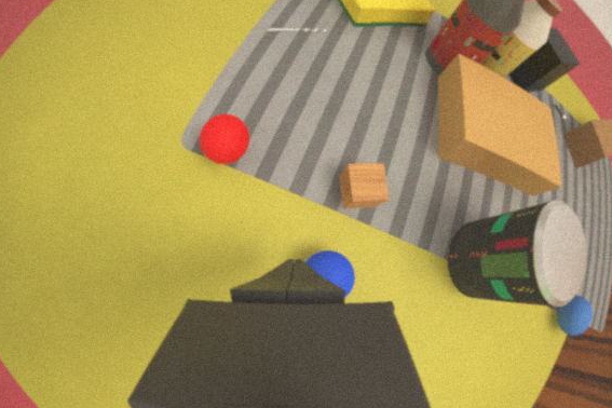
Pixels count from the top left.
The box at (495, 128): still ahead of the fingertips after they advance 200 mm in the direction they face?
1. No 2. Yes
1.
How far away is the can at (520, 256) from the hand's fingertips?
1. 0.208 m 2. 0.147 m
2.
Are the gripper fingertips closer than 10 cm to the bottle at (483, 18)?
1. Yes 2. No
2.
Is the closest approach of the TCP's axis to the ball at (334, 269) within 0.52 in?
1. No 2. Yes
1.
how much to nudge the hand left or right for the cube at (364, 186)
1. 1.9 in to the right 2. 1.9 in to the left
1.
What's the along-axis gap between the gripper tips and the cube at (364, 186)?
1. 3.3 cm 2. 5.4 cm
2.
